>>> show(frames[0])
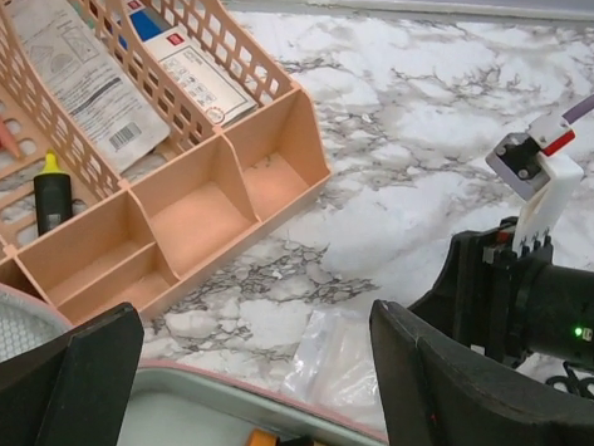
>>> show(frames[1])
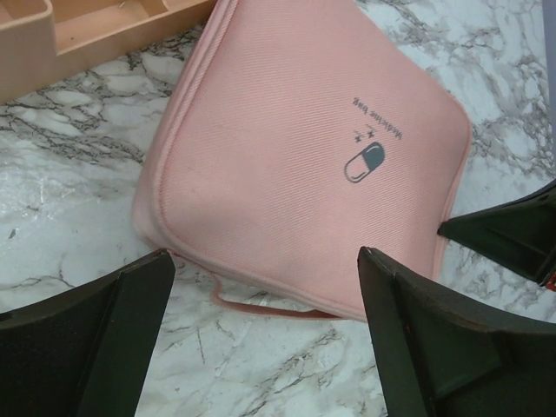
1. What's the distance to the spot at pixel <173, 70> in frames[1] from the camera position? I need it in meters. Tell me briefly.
Looks like 0.277 metres.
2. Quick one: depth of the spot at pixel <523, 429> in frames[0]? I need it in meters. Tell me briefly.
Depth: 0.060 metres.
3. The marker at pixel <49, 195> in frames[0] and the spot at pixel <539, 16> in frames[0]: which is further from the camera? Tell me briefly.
Looks like the spot at pixel <539, 16> in frames[0].
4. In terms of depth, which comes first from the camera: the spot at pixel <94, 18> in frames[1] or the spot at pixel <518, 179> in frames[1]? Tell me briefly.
Going with the spot at pixel <94, 18> in frames[1].
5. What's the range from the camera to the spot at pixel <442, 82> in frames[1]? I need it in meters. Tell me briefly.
About 0.470 metres.
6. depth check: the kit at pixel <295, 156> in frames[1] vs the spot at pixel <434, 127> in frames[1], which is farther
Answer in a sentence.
The farther one is the spot at pixel <434, 127> in frames[1].
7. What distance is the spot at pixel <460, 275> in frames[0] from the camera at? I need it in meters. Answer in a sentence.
The depth is 0.304 metres.
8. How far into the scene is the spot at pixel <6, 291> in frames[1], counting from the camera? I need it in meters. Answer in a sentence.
It's about 0.216 metres away.
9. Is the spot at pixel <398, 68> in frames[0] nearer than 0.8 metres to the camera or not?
Yes
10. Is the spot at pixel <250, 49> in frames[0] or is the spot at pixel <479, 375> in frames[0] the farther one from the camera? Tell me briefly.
Looks like the spot at pixel <250, 49> in frames[0].
